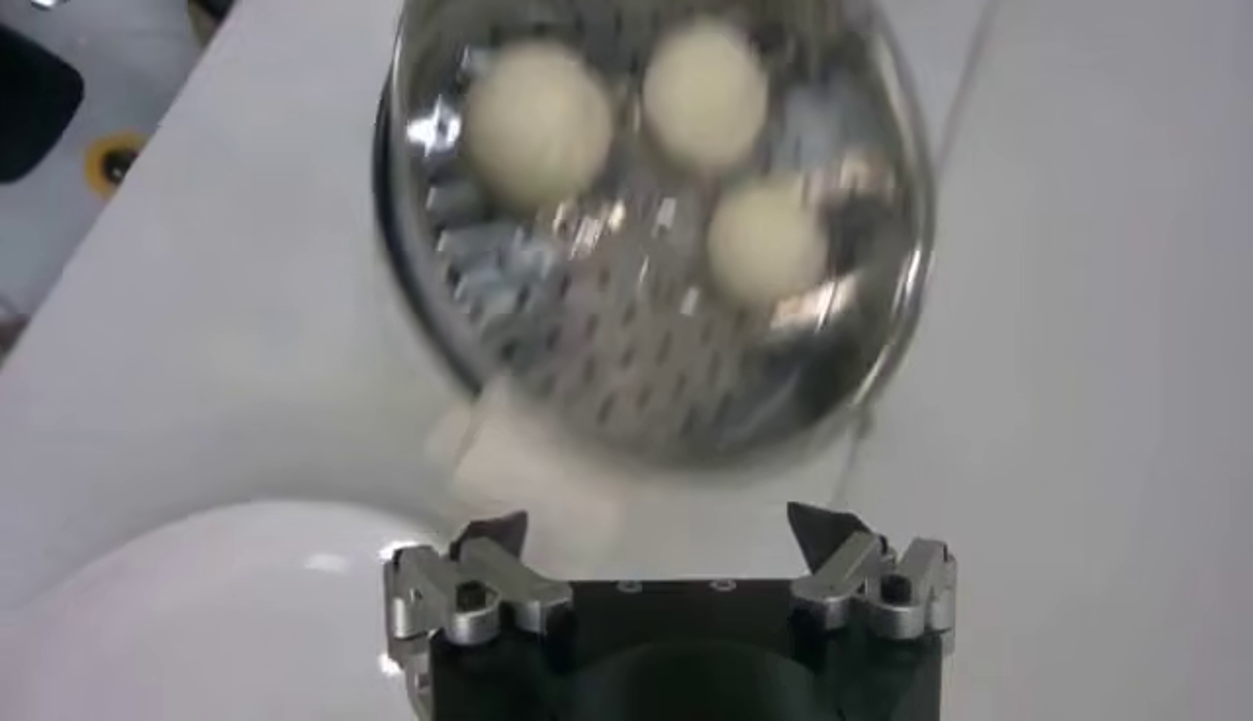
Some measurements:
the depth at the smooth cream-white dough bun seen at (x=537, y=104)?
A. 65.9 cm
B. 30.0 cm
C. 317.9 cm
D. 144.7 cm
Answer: B.
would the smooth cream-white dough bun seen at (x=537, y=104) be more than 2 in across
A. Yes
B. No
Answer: A.
